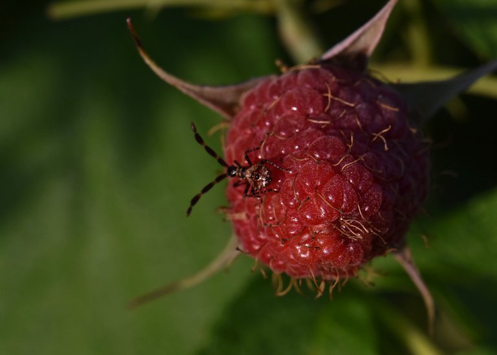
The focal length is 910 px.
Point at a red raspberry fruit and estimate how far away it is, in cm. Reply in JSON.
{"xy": [326, 172], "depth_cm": 6.9}
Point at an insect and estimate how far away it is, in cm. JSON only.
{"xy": [241, 171], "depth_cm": 7.3}
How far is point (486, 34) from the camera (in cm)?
9.2
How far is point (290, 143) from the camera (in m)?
0.07
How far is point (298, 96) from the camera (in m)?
0.07
